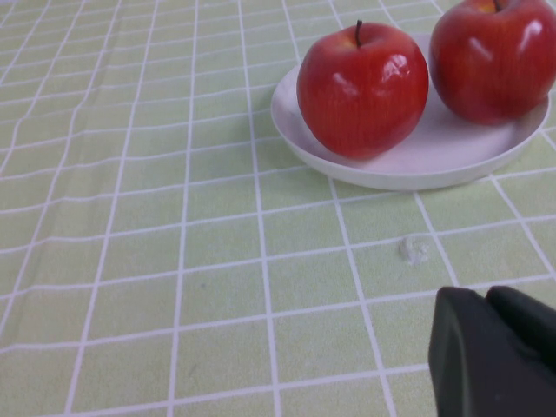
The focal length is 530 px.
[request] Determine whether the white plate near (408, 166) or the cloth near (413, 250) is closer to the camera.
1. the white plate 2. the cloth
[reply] 2
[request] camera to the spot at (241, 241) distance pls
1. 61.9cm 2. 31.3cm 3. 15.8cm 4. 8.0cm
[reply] 2
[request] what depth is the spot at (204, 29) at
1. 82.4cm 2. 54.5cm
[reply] 2
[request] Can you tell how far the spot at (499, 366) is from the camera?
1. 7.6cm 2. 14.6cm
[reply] 1
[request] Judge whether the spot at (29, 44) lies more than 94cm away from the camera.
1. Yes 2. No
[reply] 2
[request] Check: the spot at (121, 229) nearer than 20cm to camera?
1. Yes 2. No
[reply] 2
